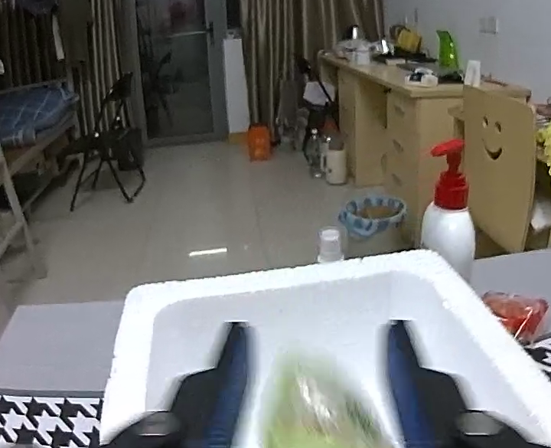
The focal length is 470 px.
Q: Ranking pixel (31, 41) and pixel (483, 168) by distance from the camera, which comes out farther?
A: Pixel (31, 41) is the more distant one.
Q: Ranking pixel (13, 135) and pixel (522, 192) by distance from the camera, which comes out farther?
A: Pixel (13, 135) is the more distant one.
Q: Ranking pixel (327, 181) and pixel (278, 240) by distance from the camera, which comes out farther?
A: Pixel (327, 181) is the more distant one.
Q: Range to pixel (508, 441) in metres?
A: Its depth is about 0.07 meters.
